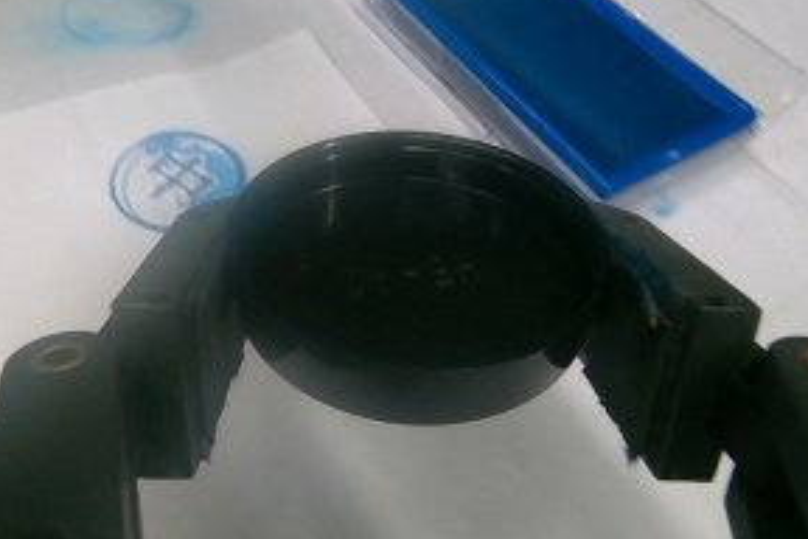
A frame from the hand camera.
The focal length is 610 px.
To grasp the shallow black round cap at (416, 248), the gripper must open about 2.0 inches.
Of the paper at (23, 203) and the shallow black round cap at (416, 248), the one nearer the lens is the shallow black round cap.
From the shallow black round cap at (416, 248) to the paper at (23, 203) it is 5.0 inches.
